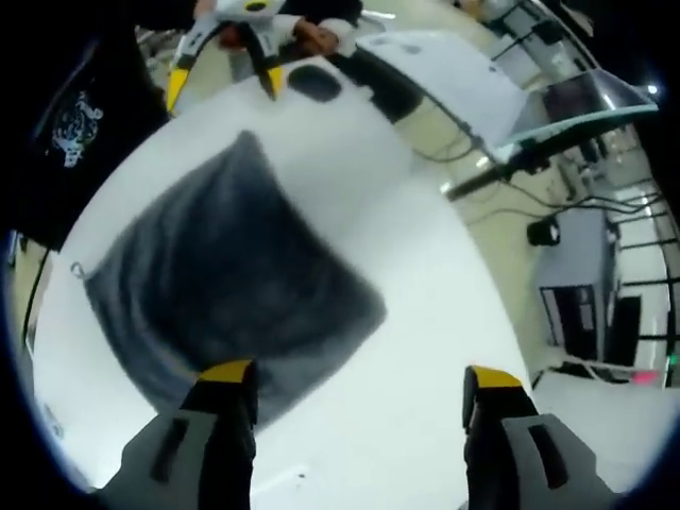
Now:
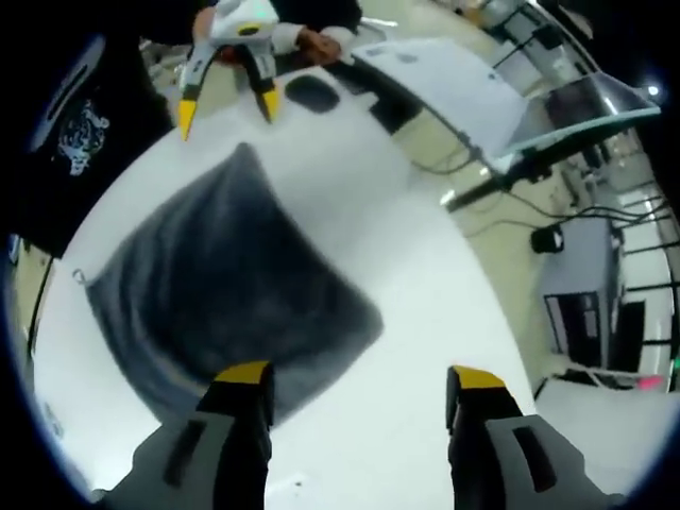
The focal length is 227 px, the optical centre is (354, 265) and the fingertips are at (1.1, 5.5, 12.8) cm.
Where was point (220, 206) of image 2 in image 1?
[223, 192]
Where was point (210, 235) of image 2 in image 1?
[214, 220]
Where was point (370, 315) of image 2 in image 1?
[373, 301]
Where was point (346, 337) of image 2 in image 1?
[351, 323]
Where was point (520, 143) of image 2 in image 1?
[520, 134]
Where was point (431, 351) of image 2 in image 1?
[435, 340]
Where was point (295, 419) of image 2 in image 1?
[300, 407]
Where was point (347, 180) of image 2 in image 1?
[350, 167]
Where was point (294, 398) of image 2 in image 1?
[298, 387]
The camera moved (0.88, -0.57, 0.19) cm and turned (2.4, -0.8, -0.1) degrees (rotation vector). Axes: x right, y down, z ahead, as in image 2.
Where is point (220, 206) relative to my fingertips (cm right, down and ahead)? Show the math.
Match in image 1: (223, 192)
Lens distortion: too large to triangulate
Estimated depth ≈ 24.3 cm
Right of the camera ≈ -16.9 cm
Down from the camera ≈ -7.5 cm
From the fingertips = (right, down, depth) − fingertips = (-16.9, -7.5, 24.3) − (1.1, 5.5, 12.8) = (-18.0, -13.0, 11.5) cm
Between the fingers? no
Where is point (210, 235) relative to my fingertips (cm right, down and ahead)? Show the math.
Match in image 1: (214, 220)
Lens distortion: too large to triangulate
Estimated depth ≈ 23.5 cm
Right of the camera ≈ -17.5 cm
Down from the camera ≈ -3.7 cm
From the fingertips = (right, down, depth) − fingertips = (-17.5, -3.7, 23.5) − (1.1, 5.5, 12.8) = (-18.6, -9.2, 10.7) cm
Between the fingers? no
